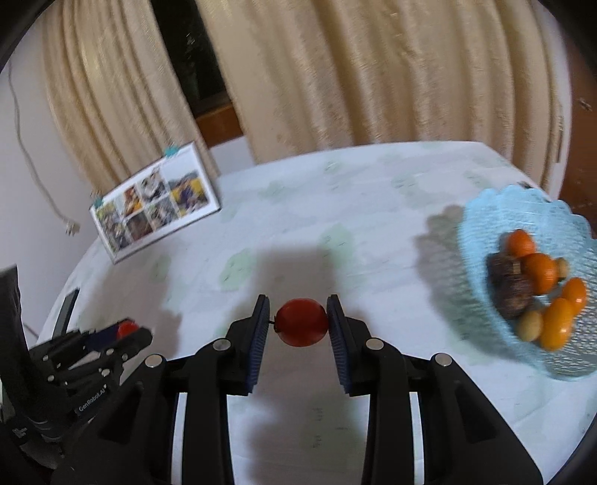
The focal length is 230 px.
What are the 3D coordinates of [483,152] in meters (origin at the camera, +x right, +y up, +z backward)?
(0.387, 0.189, -0.325)

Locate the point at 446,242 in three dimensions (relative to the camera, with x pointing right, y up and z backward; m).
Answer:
(0.161, 0.002, -0.210)

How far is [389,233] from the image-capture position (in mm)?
245

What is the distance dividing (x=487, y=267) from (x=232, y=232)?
330 mm

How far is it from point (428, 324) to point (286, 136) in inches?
24.92

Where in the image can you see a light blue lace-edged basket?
(481, 239)

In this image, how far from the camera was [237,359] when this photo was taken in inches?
2.89

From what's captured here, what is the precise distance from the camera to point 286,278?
0.786 ft

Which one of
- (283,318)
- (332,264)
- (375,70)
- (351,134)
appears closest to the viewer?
(283,318)

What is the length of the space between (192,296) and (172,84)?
648 millimetres

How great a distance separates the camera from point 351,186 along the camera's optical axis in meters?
0.341

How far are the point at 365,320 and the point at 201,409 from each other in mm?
158

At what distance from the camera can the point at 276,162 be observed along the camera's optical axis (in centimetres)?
44.2

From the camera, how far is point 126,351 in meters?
0.129

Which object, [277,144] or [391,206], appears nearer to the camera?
[391,206]

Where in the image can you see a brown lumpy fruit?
(509, 295)

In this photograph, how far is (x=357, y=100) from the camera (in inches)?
19.58

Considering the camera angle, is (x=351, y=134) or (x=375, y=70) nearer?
(x=375, y=70)

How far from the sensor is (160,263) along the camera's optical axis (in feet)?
1.104
